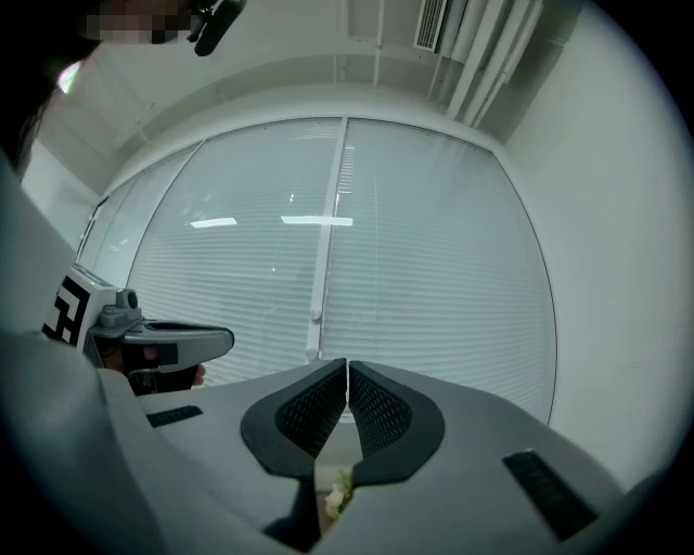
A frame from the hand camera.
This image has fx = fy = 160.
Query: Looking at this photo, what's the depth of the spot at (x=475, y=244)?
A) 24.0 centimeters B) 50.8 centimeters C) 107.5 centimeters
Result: B)
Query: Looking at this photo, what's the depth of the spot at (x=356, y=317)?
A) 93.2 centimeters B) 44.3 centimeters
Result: B)
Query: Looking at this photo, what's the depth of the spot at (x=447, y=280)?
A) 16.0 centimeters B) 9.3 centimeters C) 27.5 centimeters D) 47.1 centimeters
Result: D)
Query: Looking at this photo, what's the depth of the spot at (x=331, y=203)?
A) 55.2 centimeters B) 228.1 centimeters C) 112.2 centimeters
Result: A)
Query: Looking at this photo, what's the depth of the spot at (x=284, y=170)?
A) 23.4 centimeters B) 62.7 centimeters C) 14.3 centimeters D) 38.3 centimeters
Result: B)
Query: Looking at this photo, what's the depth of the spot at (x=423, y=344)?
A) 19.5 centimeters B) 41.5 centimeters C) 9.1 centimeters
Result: B)
